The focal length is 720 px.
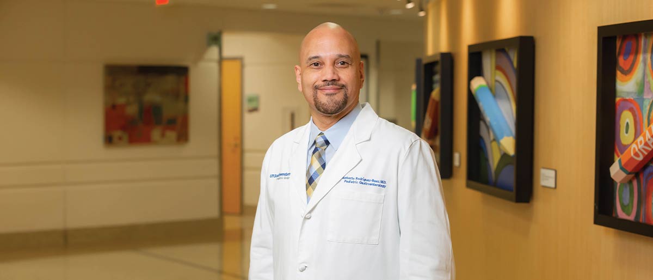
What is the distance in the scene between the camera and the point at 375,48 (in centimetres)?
1076

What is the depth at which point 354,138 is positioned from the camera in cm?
223

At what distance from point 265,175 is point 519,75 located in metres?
2.24

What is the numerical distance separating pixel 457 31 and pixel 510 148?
156cm

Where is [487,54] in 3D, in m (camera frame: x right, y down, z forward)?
(1.10, -0.58, 4.86)

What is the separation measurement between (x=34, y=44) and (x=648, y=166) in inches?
289

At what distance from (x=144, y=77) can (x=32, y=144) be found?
5.12 ft

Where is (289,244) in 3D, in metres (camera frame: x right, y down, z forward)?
(-0.12, 0.33, 2.28)

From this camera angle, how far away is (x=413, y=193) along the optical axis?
2.12 meters

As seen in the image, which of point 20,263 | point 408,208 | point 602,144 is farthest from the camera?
point 20,263

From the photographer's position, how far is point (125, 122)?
9.00m

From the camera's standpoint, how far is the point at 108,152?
897 cm

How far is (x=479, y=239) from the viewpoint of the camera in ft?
17.0

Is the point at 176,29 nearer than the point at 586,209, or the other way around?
the point at 586,209

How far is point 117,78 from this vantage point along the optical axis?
893 centimetres

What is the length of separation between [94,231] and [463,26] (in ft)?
18.4

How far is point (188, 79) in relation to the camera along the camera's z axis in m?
9.35

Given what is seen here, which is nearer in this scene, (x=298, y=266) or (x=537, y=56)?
(x=298, y=266)

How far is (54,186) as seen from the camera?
8695mm

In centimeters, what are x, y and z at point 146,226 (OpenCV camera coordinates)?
(-232, 111, 923)

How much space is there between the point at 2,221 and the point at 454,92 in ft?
18.5

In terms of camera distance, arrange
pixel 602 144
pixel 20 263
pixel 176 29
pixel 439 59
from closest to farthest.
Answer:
pixel 602 144 → pixel 439 59 → pixel 20 263 → pixel 176 29

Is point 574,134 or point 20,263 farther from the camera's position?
point 20,263
